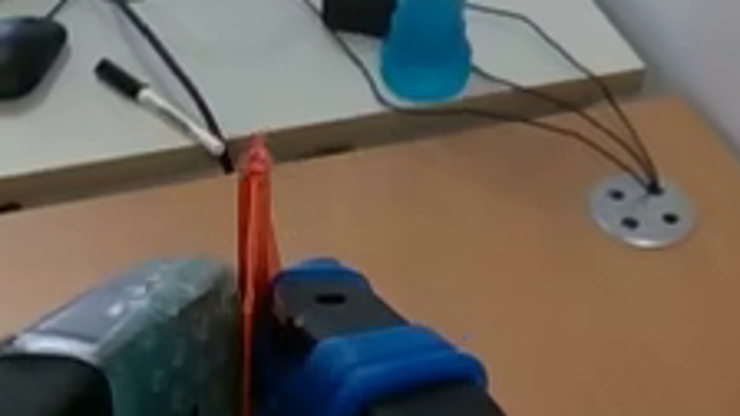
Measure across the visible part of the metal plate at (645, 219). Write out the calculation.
Physical size: about 7.7 cm
Opposite edges: (588, 203), (695, 222)
Size in pixels = sqrt((695 - 588)^2 + (222 - 203)^2) = 109 px
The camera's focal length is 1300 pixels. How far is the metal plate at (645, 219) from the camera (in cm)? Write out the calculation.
Depth = focal length * physical size / size in pixels = 1300 * 7.7 / 109 = 91.8 cm
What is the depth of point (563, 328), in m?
0.841
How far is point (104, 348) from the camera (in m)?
0.104
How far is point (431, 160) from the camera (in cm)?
95.4
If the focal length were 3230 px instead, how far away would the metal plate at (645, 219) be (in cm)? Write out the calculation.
Depth = focal length * physical size / size in pixels = 3230 * 7.7 / 109 = 228.2 cm
